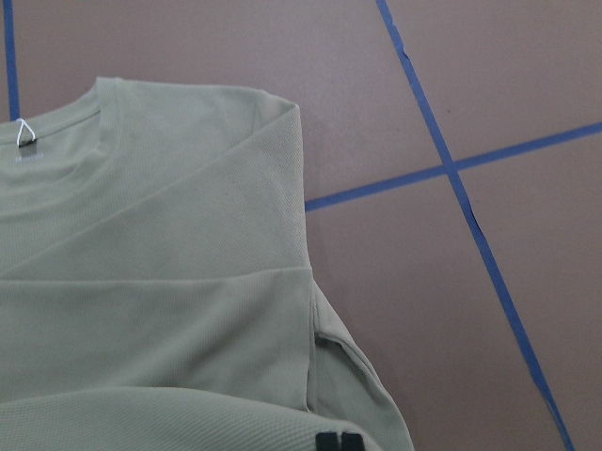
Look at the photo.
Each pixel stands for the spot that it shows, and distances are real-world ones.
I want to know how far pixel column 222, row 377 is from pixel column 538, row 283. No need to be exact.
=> about 28 cm
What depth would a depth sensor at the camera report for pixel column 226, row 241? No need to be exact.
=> about 38 cm
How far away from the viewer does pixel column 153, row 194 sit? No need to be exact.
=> about 40 cm
